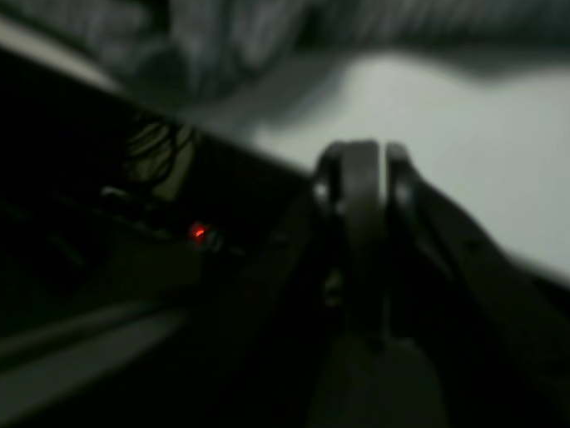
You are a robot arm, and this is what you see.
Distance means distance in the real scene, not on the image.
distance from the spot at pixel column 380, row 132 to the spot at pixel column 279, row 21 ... 4cm.
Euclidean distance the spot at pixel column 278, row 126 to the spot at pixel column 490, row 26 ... 7cm.
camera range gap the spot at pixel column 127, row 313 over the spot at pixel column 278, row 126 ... 13cm.
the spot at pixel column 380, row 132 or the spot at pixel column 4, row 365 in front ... The spot at pixel column 380, row 132.
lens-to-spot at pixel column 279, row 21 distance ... 13cm.
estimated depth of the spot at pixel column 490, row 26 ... 12cm.
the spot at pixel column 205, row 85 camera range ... 14cm.
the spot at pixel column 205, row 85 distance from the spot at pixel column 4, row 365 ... 13cm.
